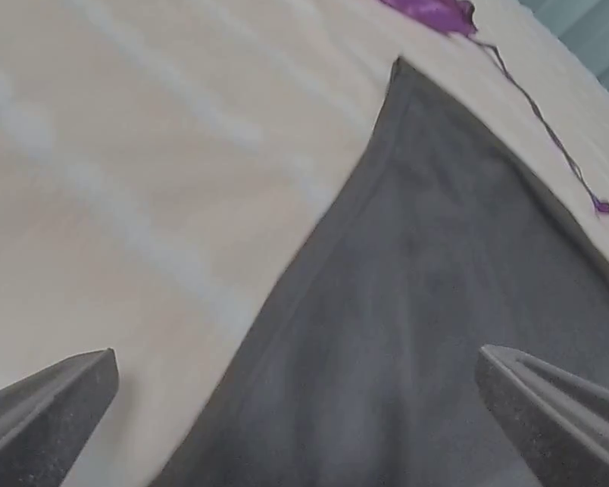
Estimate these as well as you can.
Query: Checking: how far is pixel 606,50 from my camera right now, in mm? Roughly is fine. Return JSON.
Result: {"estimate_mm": 1110}
Query: Say whether pixel 23,288 sits closer to the lens than pixel 288,398 does. Return JSON.
Result: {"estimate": true}
Query: Find which of pixel 444,282 and pixel 26,301 lies farther from the camera. Return JSON.
Result: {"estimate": "pixel 444,282"}
Query: Tell me whether pixel 310,309 is closer to the camera than pixel 150,396. Return JSON.
Result: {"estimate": false}
Query: Could you tell me how far apart pixel 288,398 and pixel 310,309 really are, in mm? Roughly is fine. Return JSON.
Result: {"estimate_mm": 37}
